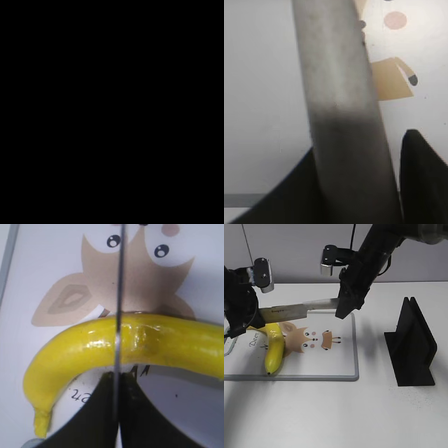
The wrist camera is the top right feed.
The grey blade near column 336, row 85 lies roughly 4 centimetres from the fingertips.
